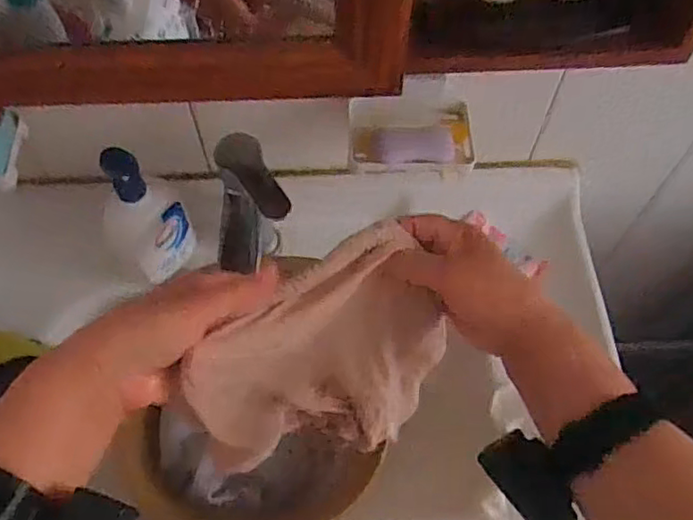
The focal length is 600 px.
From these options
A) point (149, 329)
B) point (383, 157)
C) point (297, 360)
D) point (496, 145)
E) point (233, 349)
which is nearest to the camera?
point (149, 329)

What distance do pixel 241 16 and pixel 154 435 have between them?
45.8 centimetres

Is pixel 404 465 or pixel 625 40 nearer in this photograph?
pixel 625 40

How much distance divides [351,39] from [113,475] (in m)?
0.528

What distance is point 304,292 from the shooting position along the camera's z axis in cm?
41.0

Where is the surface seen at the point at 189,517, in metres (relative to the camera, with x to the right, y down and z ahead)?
(-0.179, 0.293, 0.684)

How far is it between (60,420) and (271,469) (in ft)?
1.274

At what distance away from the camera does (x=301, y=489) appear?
2.288 ft

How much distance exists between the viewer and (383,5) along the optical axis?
390 mm

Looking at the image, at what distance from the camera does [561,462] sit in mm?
375

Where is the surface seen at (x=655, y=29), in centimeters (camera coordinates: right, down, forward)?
(24.3, -18.2, 47.4)

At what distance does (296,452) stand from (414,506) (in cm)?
14.8

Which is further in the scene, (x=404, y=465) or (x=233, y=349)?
(x=404, y=465)

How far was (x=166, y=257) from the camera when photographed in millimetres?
718

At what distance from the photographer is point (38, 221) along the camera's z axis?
29.39 inches

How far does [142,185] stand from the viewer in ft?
2.127

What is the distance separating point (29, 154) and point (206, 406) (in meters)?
0.520

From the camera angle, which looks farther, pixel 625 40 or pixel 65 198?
pixel 65 198

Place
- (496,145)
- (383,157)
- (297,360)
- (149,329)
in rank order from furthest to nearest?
(496,145), (383,157), (297,360), (149,329)

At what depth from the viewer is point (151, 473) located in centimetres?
67.5

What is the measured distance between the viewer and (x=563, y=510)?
392 mm

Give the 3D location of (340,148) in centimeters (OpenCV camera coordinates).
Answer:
(-0.6, -11.8, 63.6)
